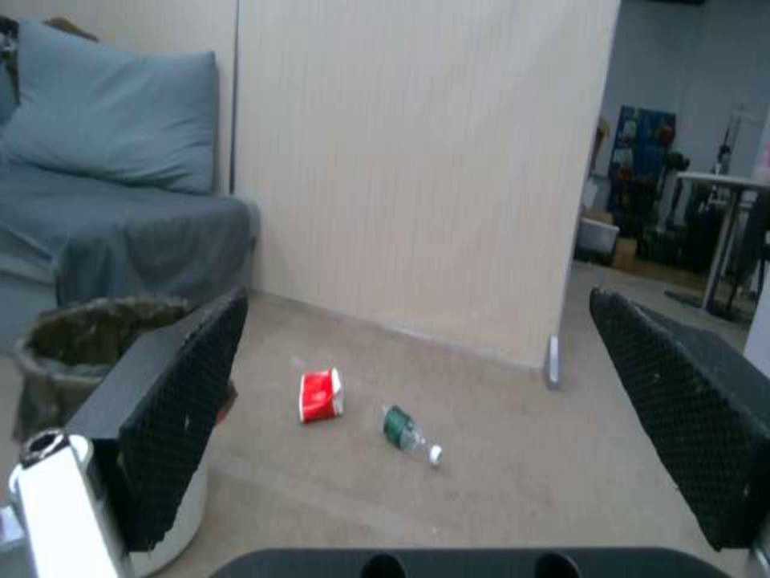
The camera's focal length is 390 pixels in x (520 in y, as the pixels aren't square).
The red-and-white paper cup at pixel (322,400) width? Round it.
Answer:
Roughly 10cm
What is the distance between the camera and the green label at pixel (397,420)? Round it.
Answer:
Roughly 93cm
